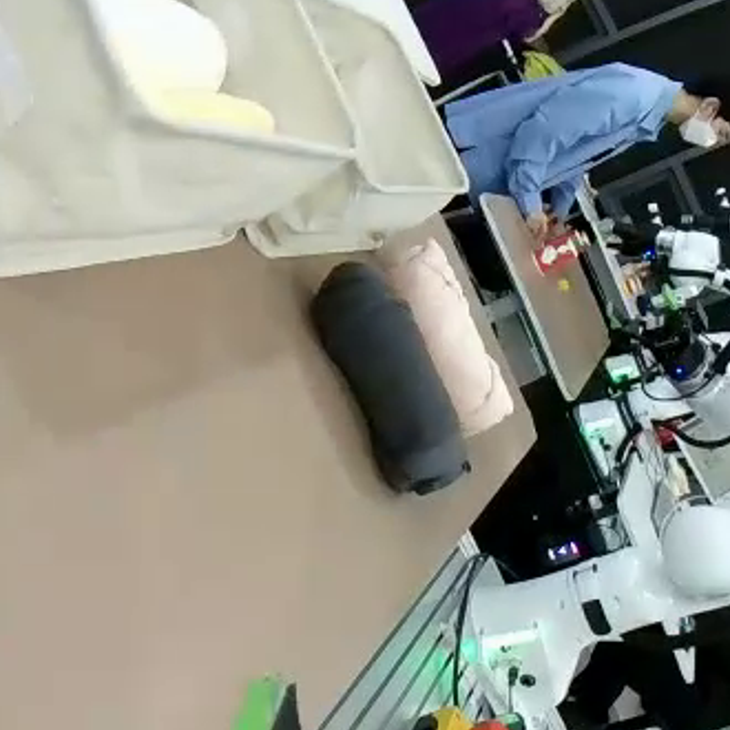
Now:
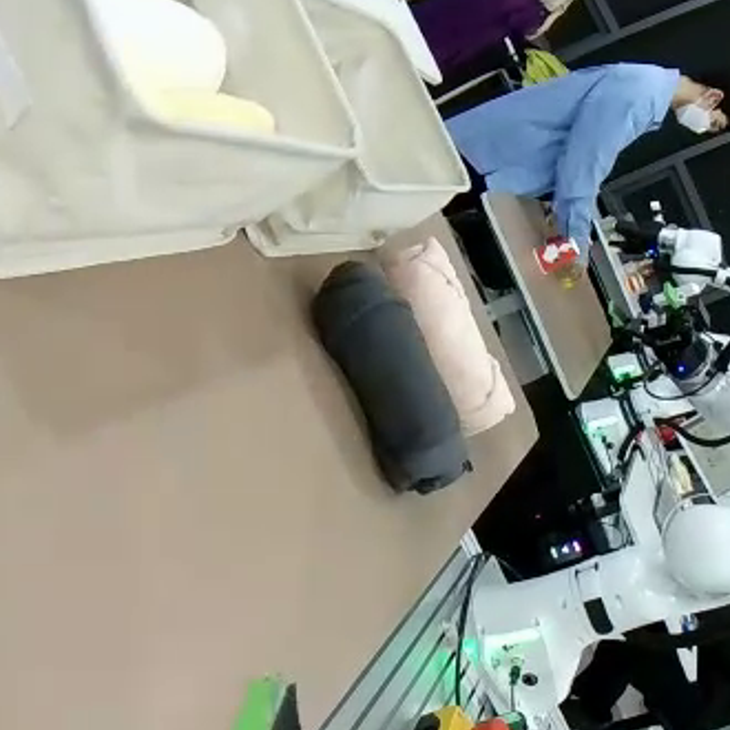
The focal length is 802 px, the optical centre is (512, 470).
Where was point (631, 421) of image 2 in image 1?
[629, 423]
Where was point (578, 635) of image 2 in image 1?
[576, 637]
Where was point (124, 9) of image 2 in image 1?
[127, 9]
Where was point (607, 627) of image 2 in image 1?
[605, 628]
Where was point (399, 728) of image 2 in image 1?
[397, 729]
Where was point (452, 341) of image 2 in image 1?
[451, 343]
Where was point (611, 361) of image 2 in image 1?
[609, 363]
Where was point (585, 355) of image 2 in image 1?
[582, 356]
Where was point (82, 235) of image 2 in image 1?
[84, 235]
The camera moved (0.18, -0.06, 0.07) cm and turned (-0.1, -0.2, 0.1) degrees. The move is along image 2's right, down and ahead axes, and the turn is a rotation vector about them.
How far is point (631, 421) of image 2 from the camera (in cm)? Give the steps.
Match in image 1: (629, 423)
Lens distortion: small
Without the rotation = (629, 423) rotated by (0.1, 0.2, -0.1) degrees = (632, 421)
Shift in x = 632 - 631 = 1 px, too small to triangulate
Depth ≈ 243.8 cm
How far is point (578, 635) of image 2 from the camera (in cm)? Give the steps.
Match in image 1: (576, 637)
Lens distortion: small
Without the rotation = (576, 637) rotated by (0.1, 0.2, -0.1) degrees = (579, 635)
Shift in x = 579 - 578 = 1 px, too small to triangulate
Depth ≈ 105.3 cm
